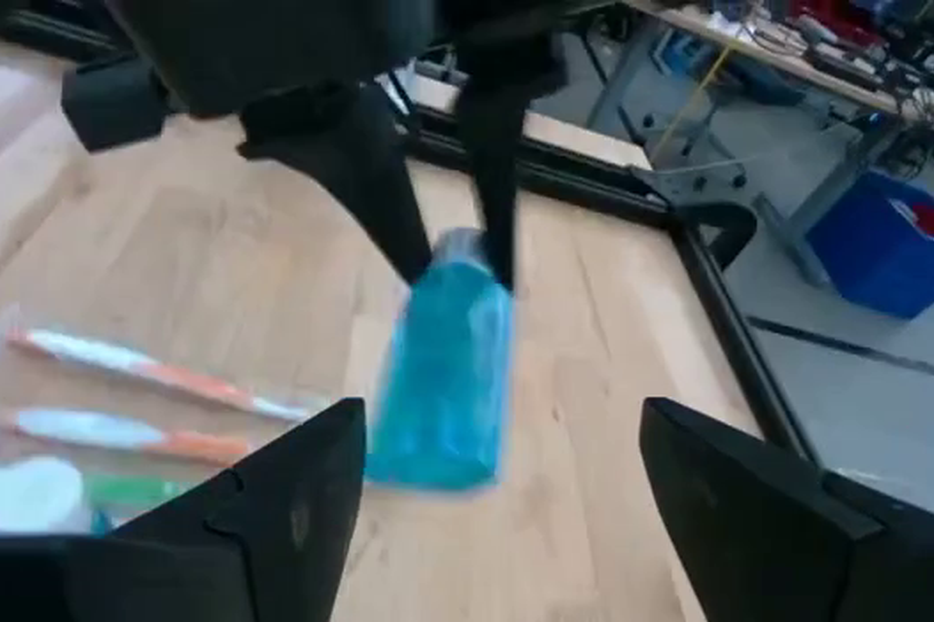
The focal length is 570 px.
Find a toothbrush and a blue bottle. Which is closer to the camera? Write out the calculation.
Toothbrush: at (84, 351), depth ≈ 27.7 cm
Blue bottle: at (442, 401), depth ≈ 14.1 cm
Depths: 14.1 < 27.7
Closer to the camera: blue bottle
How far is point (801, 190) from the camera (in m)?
3.12
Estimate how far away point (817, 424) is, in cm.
187.6
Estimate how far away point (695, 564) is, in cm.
8.7
